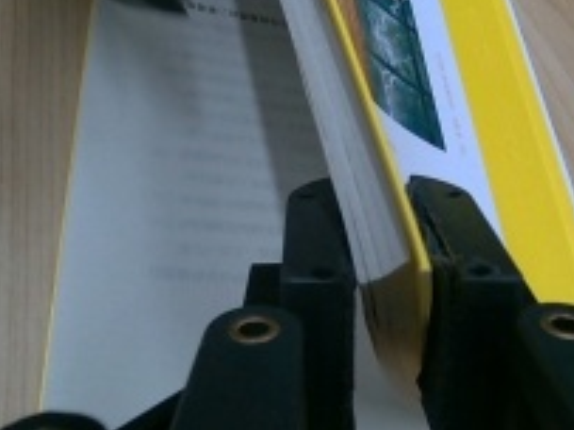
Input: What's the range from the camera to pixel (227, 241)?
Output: approx. 16 cm
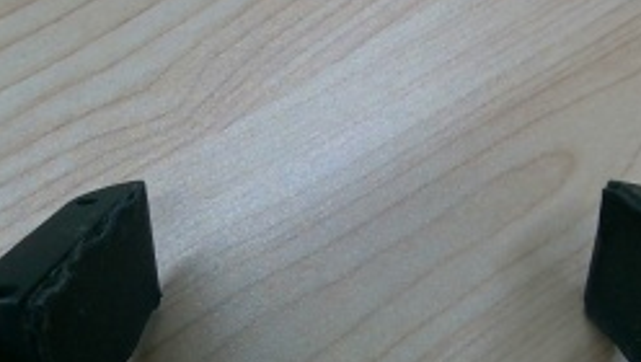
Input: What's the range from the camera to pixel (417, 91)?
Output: approx. 12 cm
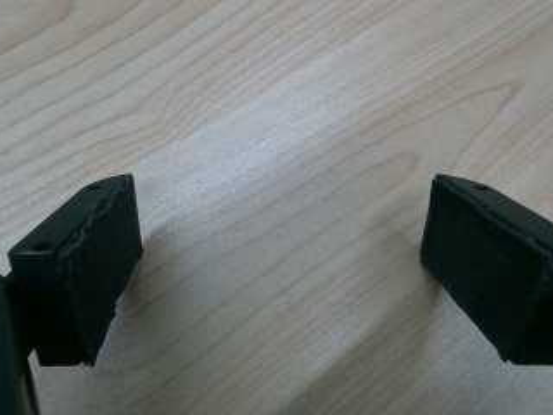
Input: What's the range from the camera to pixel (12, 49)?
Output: approx. 13 cm
